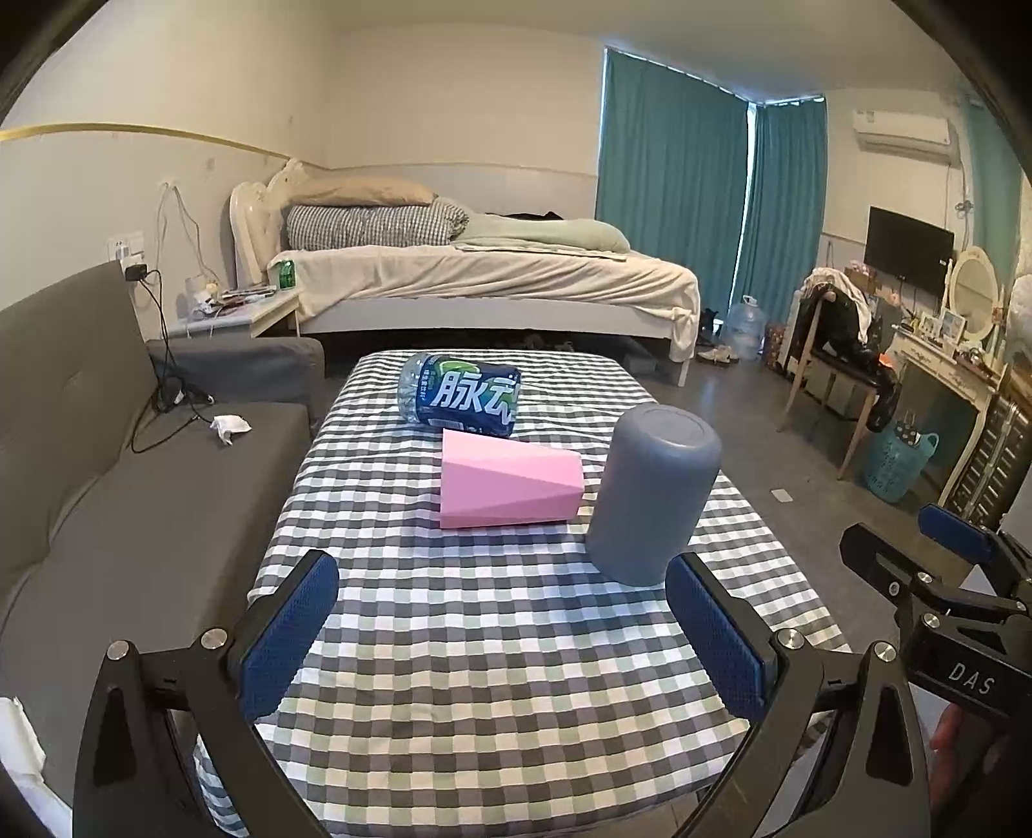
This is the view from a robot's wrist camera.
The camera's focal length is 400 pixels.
Give three numbers, x, y, z, in centimetres: the position of the blue bottle pack relative to the camera, with axes x forward, y right, z up.
35.8, -5.3, 4.5

